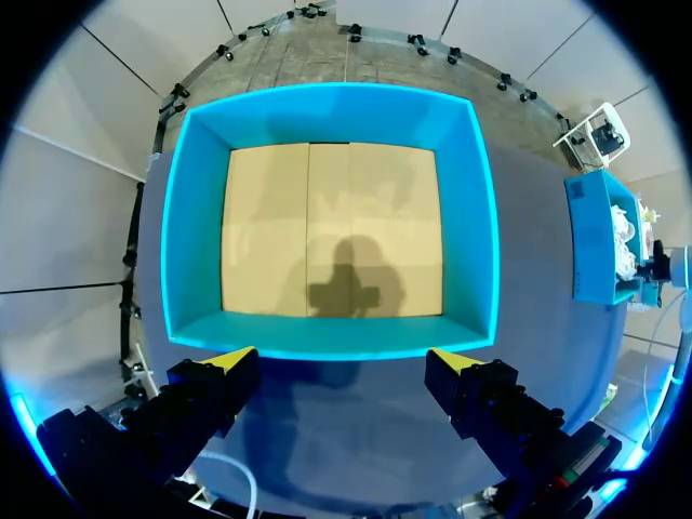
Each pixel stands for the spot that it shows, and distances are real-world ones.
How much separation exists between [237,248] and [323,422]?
0.34m

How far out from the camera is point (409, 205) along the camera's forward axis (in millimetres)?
338

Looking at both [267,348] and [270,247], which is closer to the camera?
[267,348]

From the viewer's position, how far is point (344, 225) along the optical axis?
33.8cm

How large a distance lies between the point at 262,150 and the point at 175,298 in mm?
268

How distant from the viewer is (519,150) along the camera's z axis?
0.35 m

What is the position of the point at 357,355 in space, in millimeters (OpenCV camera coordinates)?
(12, 84, 202)

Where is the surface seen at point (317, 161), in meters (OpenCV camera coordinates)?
(-0.042, -0.164, 0.337)

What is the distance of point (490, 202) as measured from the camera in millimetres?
206

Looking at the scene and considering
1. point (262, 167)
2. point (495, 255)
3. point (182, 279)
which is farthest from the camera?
point (262, 167)

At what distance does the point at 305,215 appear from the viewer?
0.34 meters

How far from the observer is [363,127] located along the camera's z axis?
29.2cm

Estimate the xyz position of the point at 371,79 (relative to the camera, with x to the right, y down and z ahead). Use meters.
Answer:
(0.178, -1.206, 1.121)

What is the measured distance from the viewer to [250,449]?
341mm

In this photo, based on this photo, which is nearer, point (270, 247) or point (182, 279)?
point (182, 279)

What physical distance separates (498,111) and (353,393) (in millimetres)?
1950

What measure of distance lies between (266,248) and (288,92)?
0.23 m

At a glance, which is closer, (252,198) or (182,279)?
(182,279)

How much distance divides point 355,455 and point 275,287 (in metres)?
0.37

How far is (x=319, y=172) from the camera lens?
33.7cm

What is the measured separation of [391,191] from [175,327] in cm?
35.5

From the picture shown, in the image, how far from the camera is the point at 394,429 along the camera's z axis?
1.126ft

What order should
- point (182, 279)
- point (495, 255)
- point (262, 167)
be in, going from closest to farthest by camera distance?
point (495, 255) < point (182, 279) < point (262, 167)
